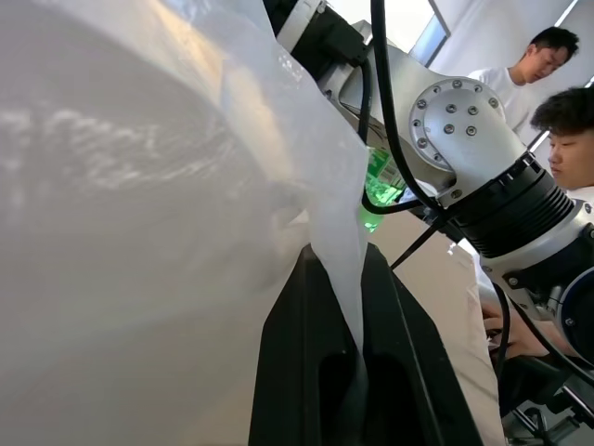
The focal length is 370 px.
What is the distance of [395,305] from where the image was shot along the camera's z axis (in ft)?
0.218

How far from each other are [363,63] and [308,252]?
0.161 metres

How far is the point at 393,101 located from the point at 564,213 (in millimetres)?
109

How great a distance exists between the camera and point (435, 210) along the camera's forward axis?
0.708 ft

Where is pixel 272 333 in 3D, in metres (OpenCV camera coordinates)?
(-0.004, 0.019, 0.066)

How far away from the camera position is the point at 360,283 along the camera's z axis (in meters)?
0.070

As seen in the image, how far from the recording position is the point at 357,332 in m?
0.064

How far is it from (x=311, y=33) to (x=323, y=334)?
0.595ft

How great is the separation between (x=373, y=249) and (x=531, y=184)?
0.158 m

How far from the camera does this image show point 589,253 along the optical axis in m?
0.188

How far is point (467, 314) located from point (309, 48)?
1.096 feet

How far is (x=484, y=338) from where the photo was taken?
37.5 cm

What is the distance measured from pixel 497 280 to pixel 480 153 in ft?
0.259

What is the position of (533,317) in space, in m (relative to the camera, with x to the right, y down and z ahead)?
(0.140, 0.055, 0.214)

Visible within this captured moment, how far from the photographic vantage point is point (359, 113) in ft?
0.700

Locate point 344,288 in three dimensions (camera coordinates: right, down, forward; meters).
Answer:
(0.009, 0.012, 0.070)

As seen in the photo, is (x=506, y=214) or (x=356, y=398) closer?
(x=356, y=398)

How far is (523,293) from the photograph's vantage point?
210 millimetres

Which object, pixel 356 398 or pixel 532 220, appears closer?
pixel 356 398

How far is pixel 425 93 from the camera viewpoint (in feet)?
0.652

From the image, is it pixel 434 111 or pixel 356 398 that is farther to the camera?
pixel 434 111
